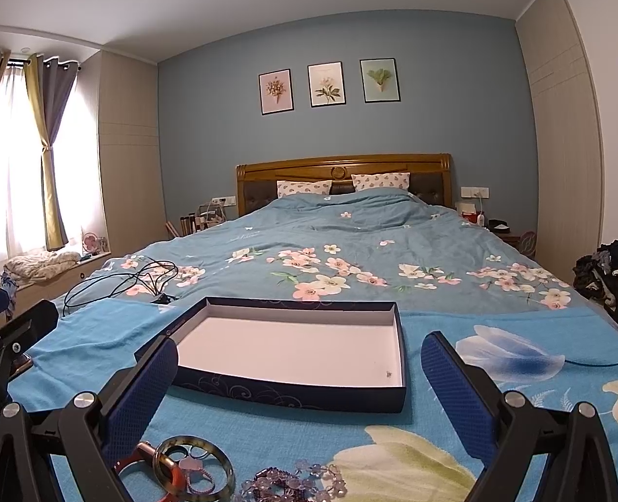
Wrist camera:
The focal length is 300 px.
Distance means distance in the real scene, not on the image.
> Can you measure pixel (334,271) to pixel (317,356)?
493 millimetres
> depth of pixel (334,271)
833 millimetres
> camera to pixel (407,17) distance pls
1915 millimetres
> Depth to pixel (317,356), please.
348 millimetres
> Am I right that pixel (292,322) is closer to the camera than pixel (379,52), or not? Answer yes or no.
Yes
> I'd like the distance from the camera to pixel (278,431).
231 millimetres
> In this picture, how far from the camera is pixel (252,196)?
2546 millimetres
> how far pixel (278,431) from pixel (292,322)
210 millimetres
